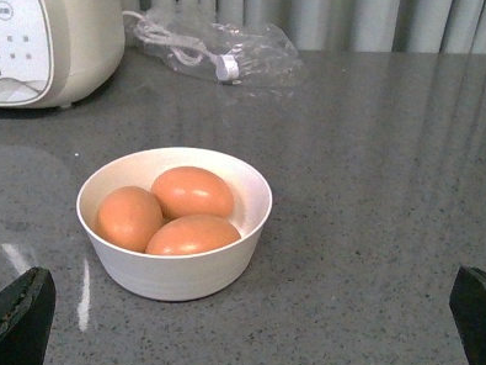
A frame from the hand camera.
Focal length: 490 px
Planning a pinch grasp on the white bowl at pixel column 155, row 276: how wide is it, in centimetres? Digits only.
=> 10.9
